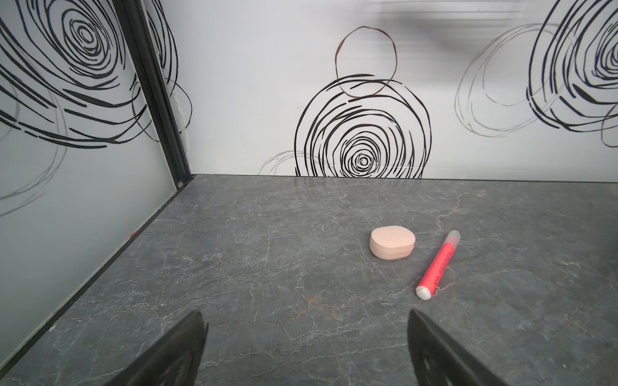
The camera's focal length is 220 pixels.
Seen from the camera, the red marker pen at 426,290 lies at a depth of 0.239 m.
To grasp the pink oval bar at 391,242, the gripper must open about 0.058 m.
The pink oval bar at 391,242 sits 0.282 m from the camera.
